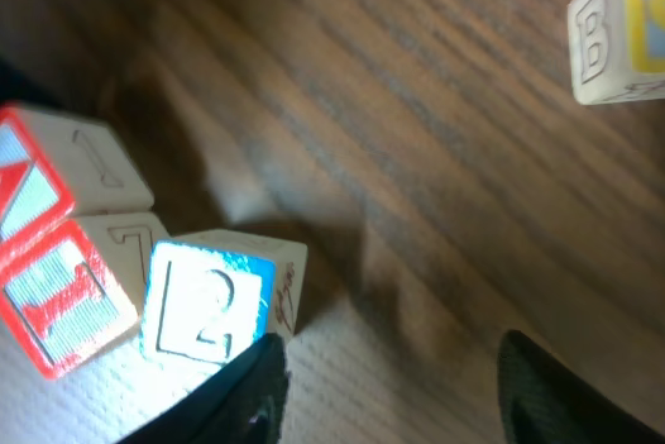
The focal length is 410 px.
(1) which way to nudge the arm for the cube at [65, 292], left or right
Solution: The cube at [65, 292]? left.
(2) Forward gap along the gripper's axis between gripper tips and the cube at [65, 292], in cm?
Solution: 0.7cm forward.
